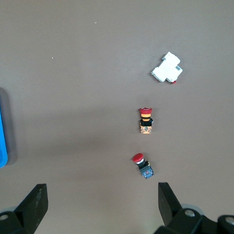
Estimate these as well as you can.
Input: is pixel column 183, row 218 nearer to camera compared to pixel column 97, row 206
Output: Yes.
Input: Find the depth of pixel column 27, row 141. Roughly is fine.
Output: I'd estimate 0.62m.
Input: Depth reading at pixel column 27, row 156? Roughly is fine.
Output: The camera is 0.63m from pixel column 27, row 156.
